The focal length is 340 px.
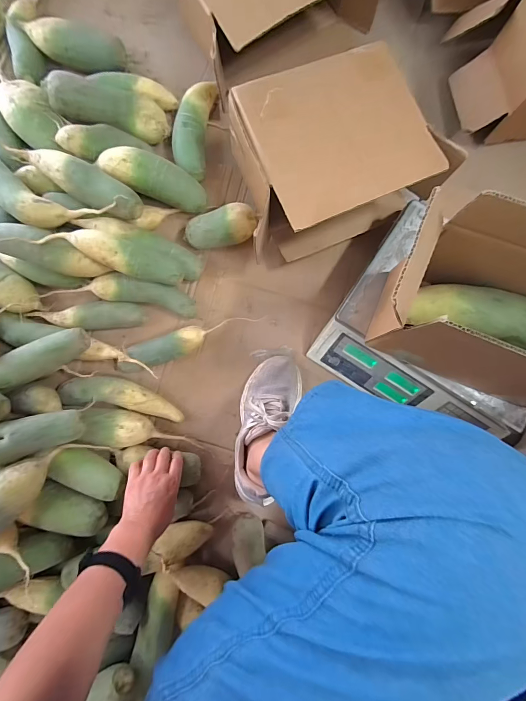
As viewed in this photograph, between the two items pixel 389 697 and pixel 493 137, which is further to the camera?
pixel 493 137

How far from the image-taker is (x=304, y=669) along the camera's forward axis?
0.681ft

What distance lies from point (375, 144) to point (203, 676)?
0.650 m

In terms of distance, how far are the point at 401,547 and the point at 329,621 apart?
0.070 meters

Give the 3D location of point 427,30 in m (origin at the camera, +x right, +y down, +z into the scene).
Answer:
(0.322, -0.627, 0.665)

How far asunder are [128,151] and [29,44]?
0.313 metres

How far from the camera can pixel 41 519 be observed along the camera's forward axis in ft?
1.691

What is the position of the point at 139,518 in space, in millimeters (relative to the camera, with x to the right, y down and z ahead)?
(-166, 225, 456)

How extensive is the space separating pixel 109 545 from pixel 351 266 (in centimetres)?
57.8

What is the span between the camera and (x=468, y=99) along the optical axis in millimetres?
614

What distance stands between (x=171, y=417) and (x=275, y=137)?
477 millimetres

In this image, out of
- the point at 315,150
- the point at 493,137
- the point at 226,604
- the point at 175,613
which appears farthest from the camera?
the point at 493,137

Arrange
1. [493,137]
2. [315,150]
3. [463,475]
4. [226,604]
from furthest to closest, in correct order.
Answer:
1. [493,137]
2. [315,150]
3. [226,604]
4. [463,475]

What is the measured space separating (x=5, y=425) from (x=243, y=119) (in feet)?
1.853

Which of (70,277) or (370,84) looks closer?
(370,84)

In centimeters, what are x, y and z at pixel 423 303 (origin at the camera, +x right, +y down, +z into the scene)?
(21.0, -6.1, 44.6)

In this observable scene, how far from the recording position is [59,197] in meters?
0.566

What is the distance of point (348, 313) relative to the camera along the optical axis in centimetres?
53.7

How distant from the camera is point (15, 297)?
0.577m

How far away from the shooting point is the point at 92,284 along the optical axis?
576 millimetres

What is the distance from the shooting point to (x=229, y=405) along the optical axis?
62.8cm

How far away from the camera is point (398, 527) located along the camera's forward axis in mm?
183

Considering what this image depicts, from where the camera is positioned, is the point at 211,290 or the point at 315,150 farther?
the point at 211,290
